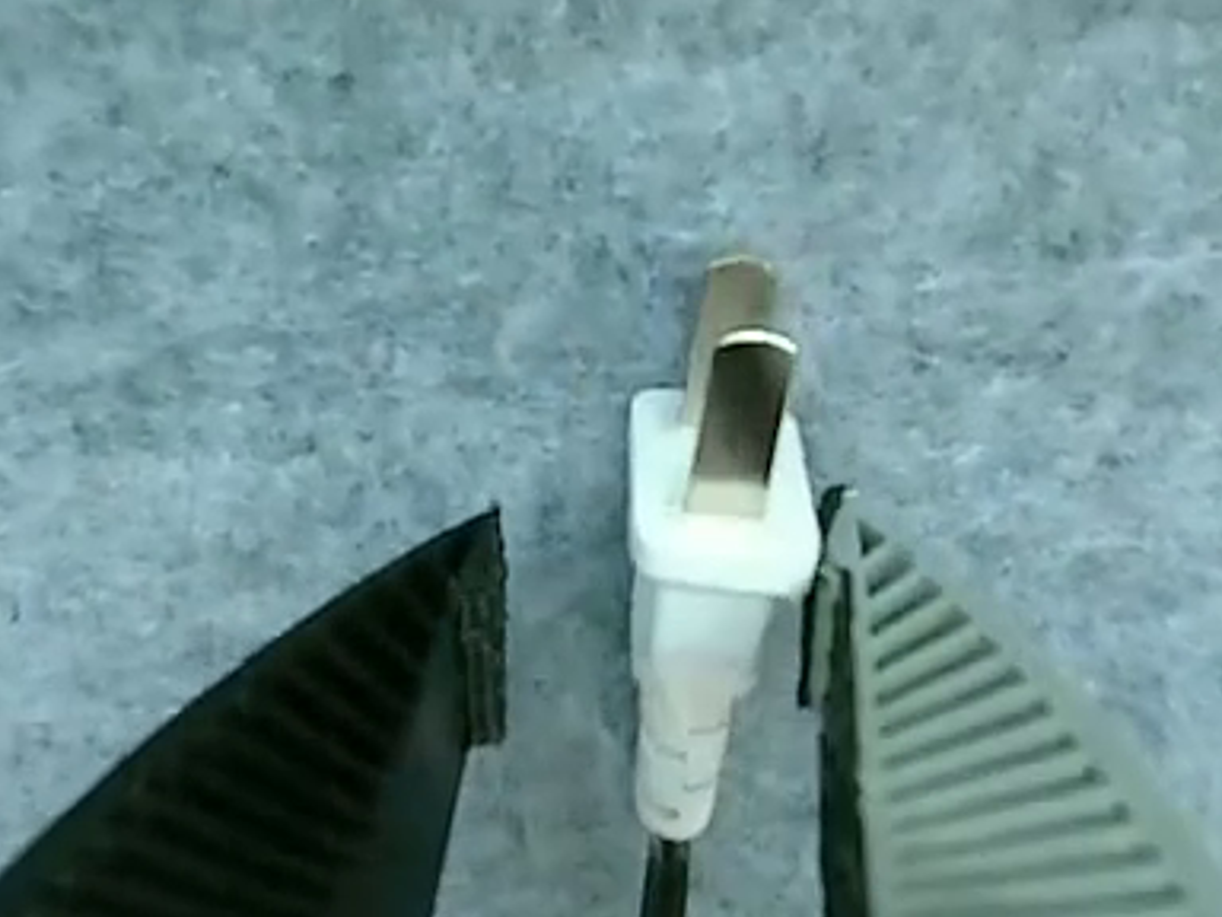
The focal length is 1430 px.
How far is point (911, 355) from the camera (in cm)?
12.3
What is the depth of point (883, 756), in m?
0.10
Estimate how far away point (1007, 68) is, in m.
0.11
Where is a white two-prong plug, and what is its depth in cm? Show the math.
Location: (723, 523)
Opposite edges: (631, 549), (819, 549)
Apparent span = 819 - 631 = 188 px
Physical span ≈ 1.5 cm
Depth = focal length · physical span / apparent span = 1430 · 1.5 / 188 = 11.4 cm
